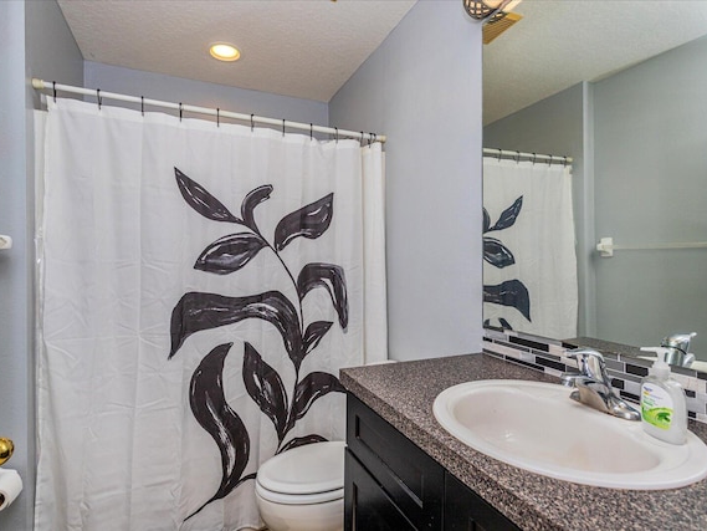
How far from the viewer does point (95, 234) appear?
144 centimetres

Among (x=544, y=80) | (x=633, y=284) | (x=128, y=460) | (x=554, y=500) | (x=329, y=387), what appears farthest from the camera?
(x=329, y=387)

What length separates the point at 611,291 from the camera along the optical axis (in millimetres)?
1040

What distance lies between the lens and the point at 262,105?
8.48 feet

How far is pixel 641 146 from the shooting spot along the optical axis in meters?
0.97

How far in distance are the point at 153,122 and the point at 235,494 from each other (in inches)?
66.5

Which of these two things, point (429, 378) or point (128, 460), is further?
point (128, 460)

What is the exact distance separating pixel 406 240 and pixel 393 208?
8.4 inches

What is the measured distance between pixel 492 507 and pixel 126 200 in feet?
5.25

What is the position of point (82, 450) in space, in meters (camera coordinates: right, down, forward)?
(-1.07, 0.73, 1.43)

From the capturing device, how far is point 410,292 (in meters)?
1.77

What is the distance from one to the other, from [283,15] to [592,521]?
2096mm

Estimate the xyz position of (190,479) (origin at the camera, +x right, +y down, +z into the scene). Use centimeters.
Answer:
(-72, 94, 161)

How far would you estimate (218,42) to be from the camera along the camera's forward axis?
1.98 metres

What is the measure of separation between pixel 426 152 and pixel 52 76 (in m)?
1.66

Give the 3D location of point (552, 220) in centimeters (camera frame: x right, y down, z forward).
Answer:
(62, -14, 119)

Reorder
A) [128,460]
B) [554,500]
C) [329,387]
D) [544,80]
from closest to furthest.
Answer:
[554,500]
[544,80]
[128,460]
[329,387]

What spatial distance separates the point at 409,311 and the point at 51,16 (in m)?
2.02

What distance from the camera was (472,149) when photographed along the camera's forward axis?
4.62ft

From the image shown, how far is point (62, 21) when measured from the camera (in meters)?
1.70

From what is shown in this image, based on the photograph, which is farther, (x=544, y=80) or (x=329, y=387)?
(x=329, y=387)

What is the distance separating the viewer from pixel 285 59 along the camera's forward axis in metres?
2.15

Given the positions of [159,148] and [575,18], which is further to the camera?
[159,148]
